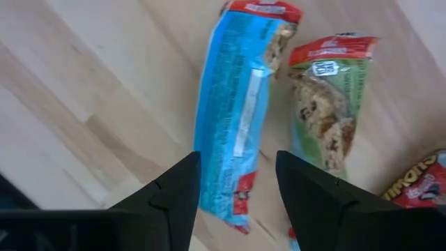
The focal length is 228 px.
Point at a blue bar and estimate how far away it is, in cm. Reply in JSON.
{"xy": [235, 125], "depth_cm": 10.3}
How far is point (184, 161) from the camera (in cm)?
9.1
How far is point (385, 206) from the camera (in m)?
0.059
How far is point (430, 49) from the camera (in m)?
0.102
